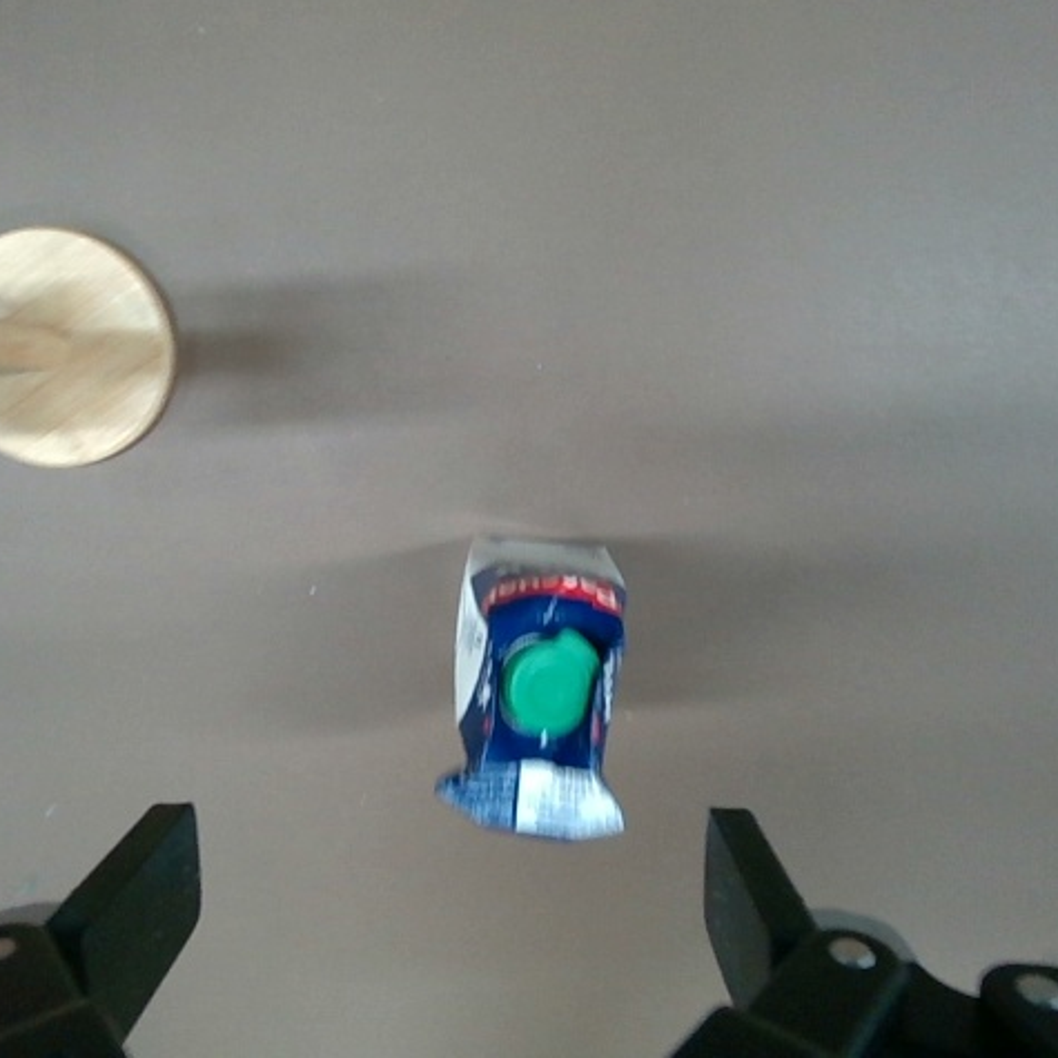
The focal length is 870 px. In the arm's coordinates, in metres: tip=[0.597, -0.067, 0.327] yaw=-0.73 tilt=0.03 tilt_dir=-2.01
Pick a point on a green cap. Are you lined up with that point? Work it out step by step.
Green cap: at (551, 673)
Spot straight below the gripper: (474, 655)
Offset right in the picture ~ 0.027 m
Offset up in the picture ~ -0.002 m
Picture right, in the arm's axes = (cos(yaw), sin(yaw)) = (cos(-0.73), sin(-0.73)) = (0.745, -0.667)
Picture up, in the arm's axes = (-sin(yaw), cos(yaw)) = (0.667, 0.745)
Move = offset right * picture right + offset up * picture up = 0.027 * (0.745, -0.667) + (-0.002) * (0.667, 0.745) = (0.019, -0.019) m
New position = tip + move = (0.597, -0.067) + (0.019, -0.019) = (0.616, -0.086) m
Distance to move = sqrt(0.019**2 + (-0.019)**2) = 0.027 m
Lined up (within 0.02 m)? 0.027 >= 0.02, so no
